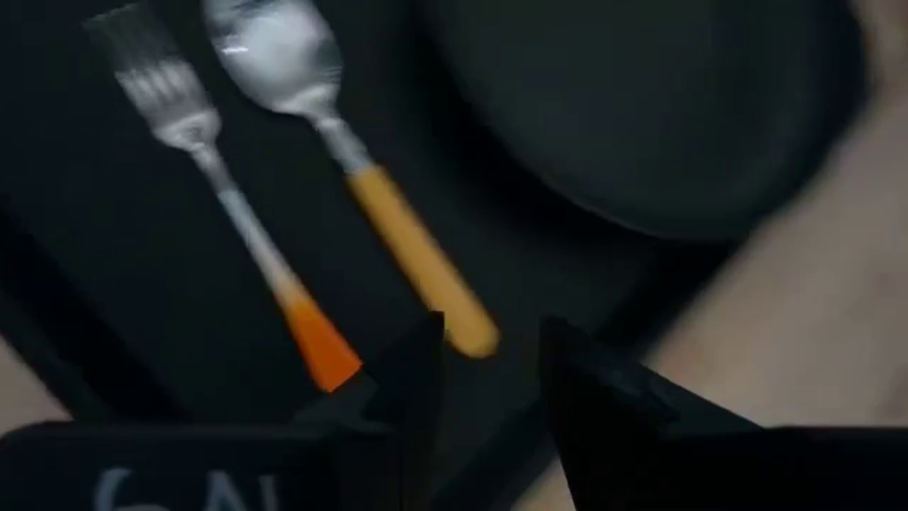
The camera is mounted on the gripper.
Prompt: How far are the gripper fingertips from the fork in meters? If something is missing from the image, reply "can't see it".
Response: 0.112 m

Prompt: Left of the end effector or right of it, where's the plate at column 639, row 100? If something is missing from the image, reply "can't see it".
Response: right

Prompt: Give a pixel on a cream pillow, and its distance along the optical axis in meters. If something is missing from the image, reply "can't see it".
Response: can't see it

